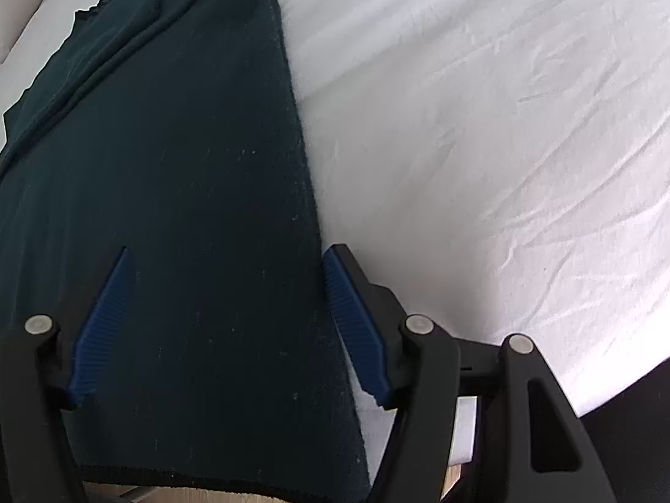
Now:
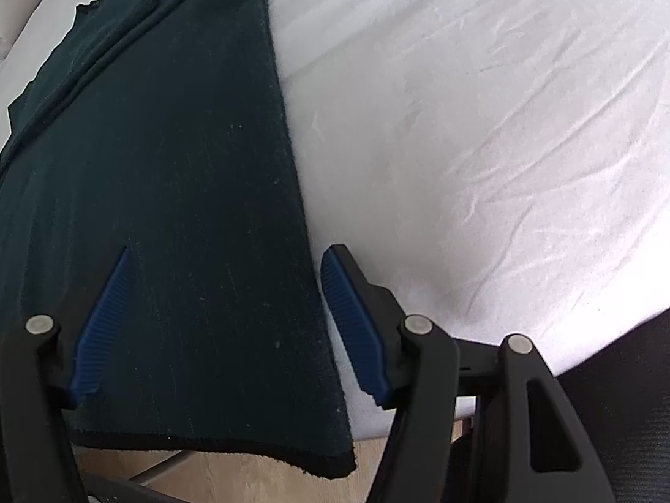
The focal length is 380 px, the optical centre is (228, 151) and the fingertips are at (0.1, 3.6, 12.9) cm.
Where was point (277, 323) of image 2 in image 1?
[287, 354]
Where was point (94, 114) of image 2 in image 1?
[93, 127]
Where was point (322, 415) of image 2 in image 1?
[341, 462]
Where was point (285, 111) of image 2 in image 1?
[303, 137]
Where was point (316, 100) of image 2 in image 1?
[338, 124]
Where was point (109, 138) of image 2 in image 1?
[108, 154]
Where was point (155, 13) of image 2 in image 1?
[158, 23]
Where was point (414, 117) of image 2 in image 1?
[448, 151]
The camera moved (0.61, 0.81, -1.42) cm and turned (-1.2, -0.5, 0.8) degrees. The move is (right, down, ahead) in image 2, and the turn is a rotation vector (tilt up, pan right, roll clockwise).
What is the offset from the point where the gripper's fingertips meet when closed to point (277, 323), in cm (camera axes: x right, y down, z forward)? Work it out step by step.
In image 1: (287, 354)
Lens distortion: too large to triangulate
Estimated depth: about 12.2 cm
Right of the camera: about 1.7 cm
Down from the camera: about 6.0 cm
Offset = (right, down, depth) - fingertips = (1.7, 6.0, 12.2) - (0.1, 3.6, 12.9) = (1.6, 2.4, -0.7) cm
Would closing now pinch that exact spot? no
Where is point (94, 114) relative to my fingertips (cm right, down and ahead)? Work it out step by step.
In image 1: (93, 127)
Lens distortion: small
Corrected for the turn = (93, 127) rotated by (1.2, 0.5, -0.8) degrees = (96, 121)
Disparity in y = 121 - 114 = 7 px, too small to triangulate
Estimated depth: about 30.5 cm
Right of the camera: about -11.2 cm
Down from the camera: about -3.1 cm
Offset = (right, down, depth) - fingertips = (-11.2, -3.1, 30.5) - (0.1, 3.6, 12.9) = (-11.3, -6.7, 17.6) cm
Would closing now pinch that exact spot? no
